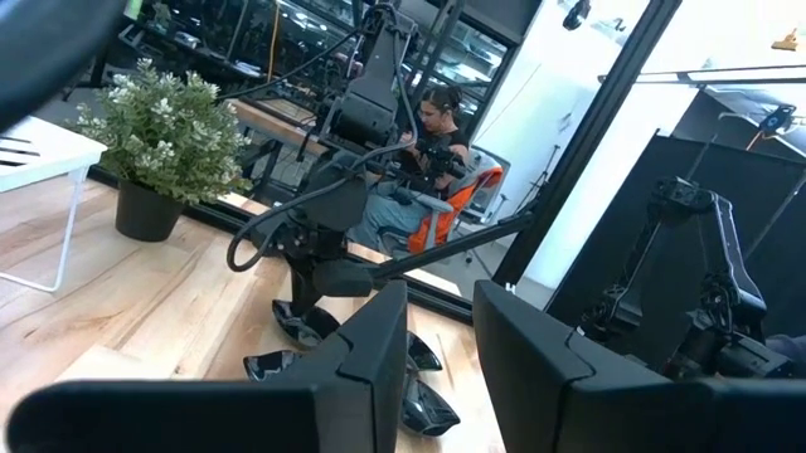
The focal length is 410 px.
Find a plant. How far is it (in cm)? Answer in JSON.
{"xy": [171, 137], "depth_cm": 46.7}
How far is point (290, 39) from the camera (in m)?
3.471
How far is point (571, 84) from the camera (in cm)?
338.4
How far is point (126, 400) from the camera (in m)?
0.035
